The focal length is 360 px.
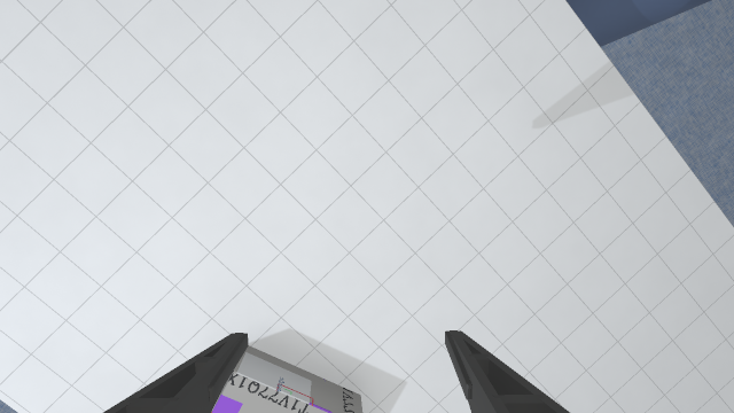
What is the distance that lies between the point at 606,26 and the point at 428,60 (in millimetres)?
310

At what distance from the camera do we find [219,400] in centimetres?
27.9

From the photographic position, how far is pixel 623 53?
0.987 metres

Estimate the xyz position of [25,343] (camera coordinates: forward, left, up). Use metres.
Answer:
(0.300, 0.287, -0.115)

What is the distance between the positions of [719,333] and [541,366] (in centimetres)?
19.0

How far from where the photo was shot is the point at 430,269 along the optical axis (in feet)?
1.064

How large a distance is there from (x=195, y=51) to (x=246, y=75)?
42 mm

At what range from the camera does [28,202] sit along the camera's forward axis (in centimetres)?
28.6

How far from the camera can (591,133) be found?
32.1 cm

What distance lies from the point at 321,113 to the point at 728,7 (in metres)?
1.350

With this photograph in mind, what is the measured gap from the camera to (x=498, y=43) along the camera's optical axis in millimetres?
303

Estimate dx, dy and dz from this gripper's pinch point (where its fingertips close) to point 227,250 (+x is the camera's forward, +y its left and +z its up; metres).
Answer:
(0.167, 0.111, 0.013)

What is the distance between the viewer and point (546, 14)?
0.996 ft

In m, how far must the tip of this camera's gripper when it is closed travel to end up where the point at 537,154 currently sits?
0.261

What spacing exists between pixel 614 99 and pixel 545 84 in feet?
0.219

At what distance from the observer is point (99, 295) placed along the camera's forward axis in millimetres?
300

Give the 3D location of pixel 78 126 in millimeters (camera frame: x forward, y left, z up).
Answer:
(282, 228, 63)

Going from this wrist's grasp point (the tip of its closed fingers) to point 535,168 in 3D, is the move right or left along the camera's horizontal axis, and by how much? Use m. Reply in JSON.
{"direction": "right", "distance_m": 0.159}

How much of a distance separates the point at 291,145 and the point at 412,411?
10.74 inches

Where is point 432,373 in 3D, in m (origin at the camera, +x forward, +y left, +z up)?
(0.338, -0.063, -0.158)

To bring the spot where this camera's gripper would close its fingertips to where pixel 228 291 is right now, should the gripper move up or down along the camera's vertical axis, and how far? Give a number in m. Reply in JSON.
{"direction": "down", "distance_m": 0.023}

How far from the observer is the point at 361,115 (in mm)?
301
